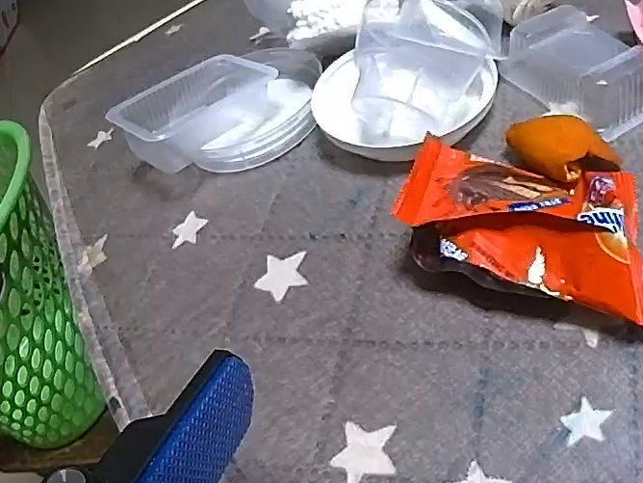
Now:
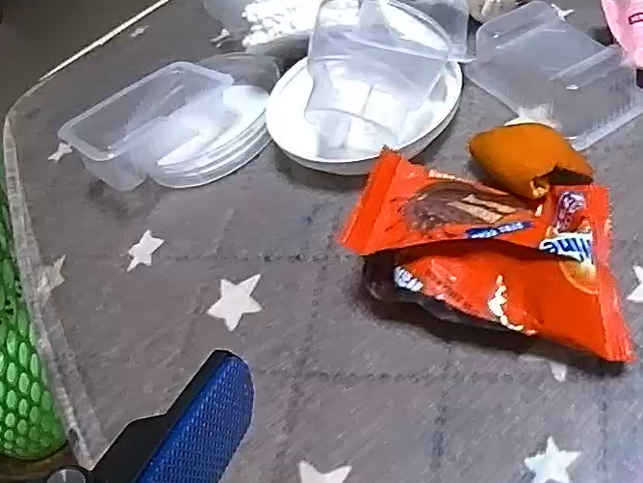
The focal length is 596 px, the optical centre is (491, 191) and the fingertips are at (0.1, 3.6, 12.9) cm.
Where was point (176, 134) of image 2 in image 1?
[220, 122]
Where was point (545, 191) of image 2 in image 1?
[577, 175]
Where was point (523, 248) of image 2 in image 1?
[561, 220]
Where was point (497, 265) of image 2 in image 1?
[536, 237]
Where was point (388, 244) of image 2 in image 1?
[436, 216]
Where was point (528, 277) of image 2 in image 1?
[566, 248]
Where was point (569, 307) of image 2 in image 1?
[603, 276]
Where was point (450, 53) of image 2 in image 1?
[487, 51]
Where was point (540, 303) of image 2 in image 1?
[577, 272]
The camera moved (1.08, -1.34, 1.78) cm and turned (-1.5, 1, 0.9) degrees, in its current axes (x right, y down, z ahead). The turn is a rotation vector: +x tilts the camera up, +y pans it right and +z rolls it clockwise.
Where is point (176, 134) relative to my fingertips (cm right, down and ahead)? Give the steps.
Same point in image 1: (220, 122)
Lens distortion: too large to triangulate
Depth by eye ≈ 28.0 cm
Right of the camera ≈ -16.5 cm
Down from the camera ≈ -3.0 cm
From the fingertips = (right, down, depth) − fingertips = (-16.5, -3.0, 28.0) − (0.1, 3.6, 12.9) = (-16.6, -6.6, 15.1) cm
Between the fingers? no
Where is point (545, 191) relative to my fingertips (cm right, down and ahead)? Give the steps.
Same point in image 1: (577, 175)
Lens distortion: small
With the camera's turn undone = (577, 175) rotated by (1.5, -1, -0.9) degrees = (566, 158)
Shift in y = 158 − 191 = -33 px
Pixels from centre = 158 − 191 = -33 px
Depth = (focal length × move down − pixels from centre × move ahead) / shift = (596 × (-1.34) − (-33) × 1.78) / (-33) = (-798.64 − (-58.74)) / (-33) = -739.9 / (-33) = 22.4 cm
Right of the camera = (x − centre x) × depth / focal length = (545 − 491) × 22.4 / 596 = 2.0 cm
Down from the camera = (y − centre y) × depth / focal length = (191 − 191) × 22.4 / 596 = 0.0 cm
From the fingertips = (right, down, depth) − fingertips = (2.0, 0.0, 22.4) − (0.1, 3.6, 12.9) = (1.9, -3.6, 9.5) cm
Between the fingers? no
